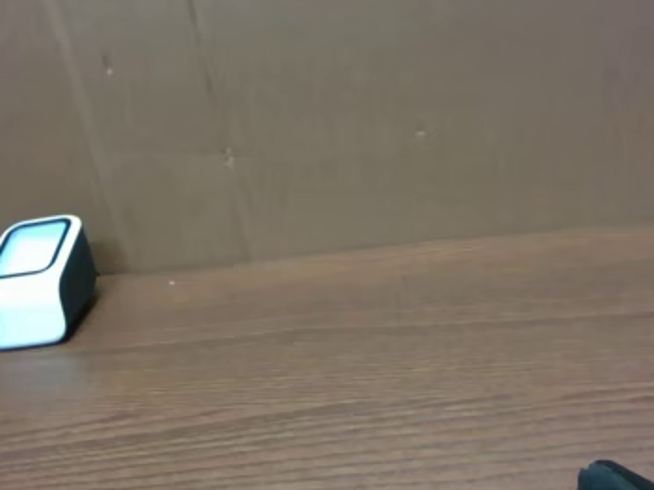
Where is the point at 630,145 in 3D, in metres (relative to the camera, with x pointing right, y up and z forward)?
(0.280, 0.091, 0.578)

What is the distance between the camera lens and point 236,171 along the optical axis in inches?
24.65

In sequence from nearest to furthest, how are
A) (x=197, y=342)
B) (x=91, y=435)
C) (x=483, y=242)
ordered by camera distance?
1. (x=91, y=435)
2. (x=197, y=342)
3. (x=483, y=242)

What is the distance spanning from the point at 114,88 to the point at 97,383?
302 millimetres

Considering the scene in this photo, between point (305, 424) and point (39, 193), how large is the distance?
0.447 metres

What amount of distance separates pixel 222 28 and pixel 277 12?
0.182 feet

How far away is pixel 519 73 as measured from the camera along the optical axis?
56.2 centimetres

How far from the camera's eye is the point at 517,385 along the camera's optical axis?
40.0 centimetres

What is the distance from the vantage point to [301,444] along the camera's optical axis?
37.7 cm

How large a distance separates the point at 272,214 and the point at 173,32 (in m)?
0.203

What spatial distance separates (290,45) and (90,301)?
13.13 inches

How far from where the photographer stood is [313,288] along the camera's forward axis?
22.62 inches

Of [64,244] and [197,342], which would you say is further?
[64,244]

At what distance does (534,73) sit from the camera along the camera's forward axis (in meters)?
0.561

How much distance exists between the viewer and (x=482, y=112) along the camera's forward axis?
0.579 metres

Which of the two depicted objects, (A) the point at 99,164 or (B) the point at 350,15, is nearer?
(B) the point at 350,15

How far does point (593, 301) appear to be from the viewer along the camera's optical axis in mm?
481

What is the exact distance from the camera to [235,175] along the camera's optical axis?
24.70 inches

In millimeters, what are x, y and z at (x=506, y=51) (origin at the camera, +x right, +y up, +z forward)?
(159, 173, 556)

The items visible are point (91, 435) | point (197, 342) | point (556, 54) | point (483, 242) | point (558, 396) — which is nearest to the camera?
point (558, 396)

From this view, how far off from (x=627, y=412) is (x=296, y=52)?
0.407 meters

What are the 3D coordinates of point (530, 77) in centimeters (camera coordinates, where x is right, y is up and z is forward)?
(18.3, 15.2, 56.3)

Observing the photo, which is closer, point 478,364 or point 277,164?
point 478,364
